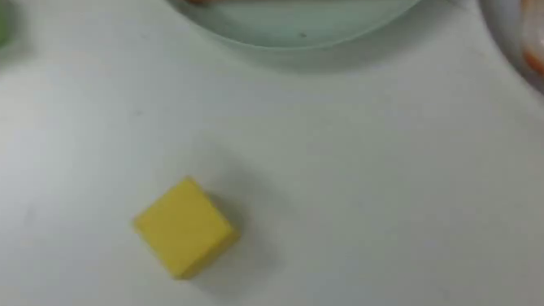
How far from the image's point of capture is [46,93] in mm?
404

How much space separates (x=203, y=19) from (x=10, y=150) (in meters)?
0.13

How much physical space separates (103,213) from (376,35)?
17.3 centimetres

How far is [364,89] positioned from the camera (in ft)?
1.29

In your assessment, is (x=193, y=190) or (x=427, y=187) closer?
(x=193, y=190)

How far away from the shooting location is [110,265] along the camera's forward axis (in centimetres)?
37.6

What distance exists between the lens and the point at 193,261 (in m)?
0.34

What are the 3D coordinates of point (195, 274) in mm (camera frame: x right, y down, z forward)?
(-38, 61, 366)

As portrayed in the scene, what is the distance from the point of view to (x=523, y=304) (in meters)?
0.36

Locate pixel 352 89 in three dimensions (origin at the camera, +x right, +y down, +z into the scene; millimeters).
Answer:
(42, -33, 393)

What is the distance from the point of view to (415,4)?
402 mm

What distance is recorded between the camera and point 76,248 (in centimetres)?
38.0

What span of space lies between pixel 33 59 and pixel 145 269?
13.5 centimetres

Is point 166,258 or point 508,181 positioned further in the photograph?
point 508,181

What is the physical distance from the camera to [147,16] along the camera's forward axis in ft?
1.35

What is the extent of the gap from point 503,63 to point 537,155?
0.166 ft

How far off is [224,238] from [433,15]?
0.548 ft

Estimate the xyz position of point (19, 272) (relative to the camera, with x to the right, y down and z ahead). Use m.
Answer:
(-0.131, 0.062, 0.378)

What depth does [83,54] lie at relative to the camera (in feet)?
1.34

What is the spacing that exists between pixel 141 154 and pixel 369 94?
125 millimetres

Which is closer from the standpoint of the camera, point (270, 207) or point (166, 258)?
point (166, 258)
